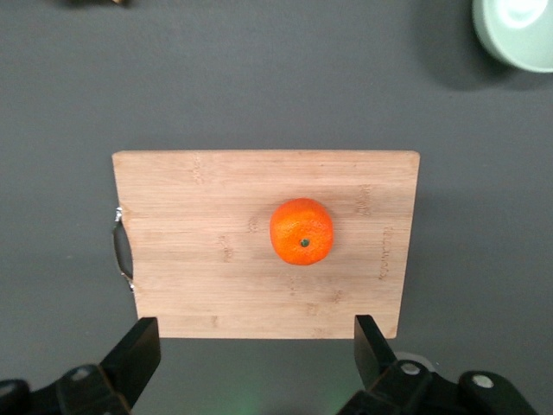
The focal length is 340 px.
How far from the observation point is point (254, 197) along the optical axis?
0.373 meters

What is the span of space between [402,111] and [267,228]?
0.194 metres

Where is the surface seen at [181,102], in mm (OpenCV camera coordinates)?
(-104, -115, 352)

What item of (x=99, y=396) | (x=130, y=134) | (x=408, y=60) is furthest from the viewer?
(x=130, y=134)

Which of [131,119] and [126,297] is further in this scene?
[126,297]

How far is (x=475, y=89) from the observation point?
0.347 metres

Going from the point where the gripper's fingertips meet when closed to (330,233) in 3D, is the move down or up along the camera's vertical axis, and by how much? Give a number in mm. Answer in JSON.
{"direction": "up", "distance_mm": 40}

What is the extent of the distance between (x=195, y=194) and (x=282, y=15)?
203 mm

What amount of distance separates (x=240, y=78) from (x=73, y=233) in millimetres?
269

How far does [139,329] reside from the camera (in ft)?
0.448

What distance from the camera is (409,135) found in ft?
1.188

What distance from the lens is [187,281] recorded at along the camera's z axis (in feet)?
1.335

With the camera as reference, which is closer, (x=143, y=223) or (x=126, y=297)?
(x=143, y=223)

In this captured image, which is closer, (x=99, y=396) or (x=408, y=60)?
(x=99, y=396)

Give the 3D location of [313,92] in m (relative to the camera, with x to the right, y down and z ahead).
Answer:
(0.036, -0.124, 0.349)

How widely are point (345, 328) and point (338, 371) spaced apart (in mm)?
81

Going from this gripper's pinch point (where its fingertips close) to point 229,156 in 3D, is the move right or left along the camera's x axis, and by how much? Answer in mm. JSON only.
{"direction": "left", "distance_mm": 43}

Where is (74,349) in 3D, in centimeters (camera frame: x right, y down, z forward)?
(-27.9, 18.9, 45.2)

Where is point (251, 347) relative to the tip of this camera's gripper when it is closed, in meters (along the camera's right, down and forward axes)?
(-0.026, 0.122, 0.286)

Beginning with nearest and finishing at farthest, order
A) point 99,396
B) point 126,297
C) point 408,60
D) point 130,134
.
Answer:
point 99,396 < point 408,60 < point 130,134 < point 126,297

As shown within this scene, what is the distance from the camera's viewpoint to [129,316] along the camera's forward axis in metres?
0.435

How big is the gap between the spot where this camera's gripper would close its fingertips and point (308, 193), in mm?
227

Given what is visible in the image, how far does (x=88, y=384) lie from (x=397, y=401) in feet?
0.292

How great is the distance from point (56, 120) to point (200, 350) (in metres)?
0.330

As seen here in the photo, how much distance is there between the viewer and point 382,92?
0.348m

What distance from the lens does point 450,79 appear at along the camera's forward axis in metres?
0.344

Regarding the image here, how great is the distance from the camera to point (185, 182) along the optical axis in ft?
1.205
